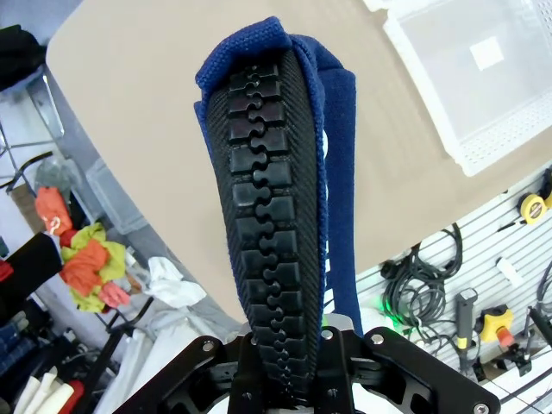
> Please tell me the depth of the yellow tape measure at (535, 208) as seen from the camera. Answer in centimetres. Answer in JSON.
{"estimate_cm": 49.9}
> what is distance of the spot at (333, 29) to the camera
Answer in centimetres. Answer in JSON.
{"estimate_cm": 34.0}
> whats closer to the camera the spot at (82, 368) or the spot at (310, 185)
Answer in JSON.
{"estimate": "spot at (310, 185)"}
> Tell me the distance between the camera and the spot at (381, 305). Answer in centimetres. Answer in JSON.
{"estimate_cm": 63.7}
